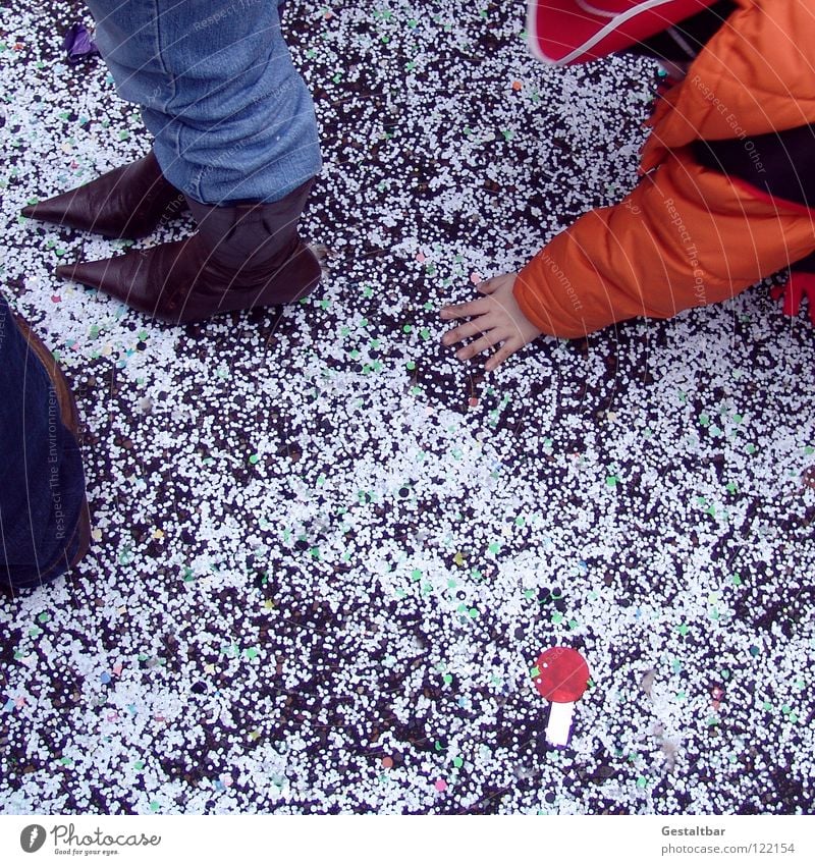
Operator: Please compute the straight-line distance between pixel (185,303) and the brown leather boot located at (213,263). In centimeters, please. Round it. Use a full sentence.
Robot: The actual distance between pixel (185,303) and the brown leather boot located at (213,263) is close to 7 cm.
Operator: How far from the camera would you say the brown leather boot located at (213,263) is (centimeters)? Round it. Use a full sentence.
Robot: The distance between the lens and the brown leather boot located at (213,263) is 127 cm.
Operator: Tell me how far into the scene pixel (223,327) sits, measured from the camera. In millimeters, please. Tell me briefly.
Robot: Looking through the camera, pixel (223,327) is about 1354 mm away.
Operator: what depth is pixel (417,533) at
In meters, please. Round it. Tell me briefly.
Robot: Along the camera's viewing axis, pixel (417,533) is 1.31 m out.
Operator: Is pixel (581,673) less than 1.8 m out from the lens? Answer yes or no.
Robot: Yes.
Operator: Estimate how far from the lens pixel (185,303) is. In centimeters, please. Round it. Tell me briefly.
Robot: From the lens, pixel (185,303) is about 131 cm away.
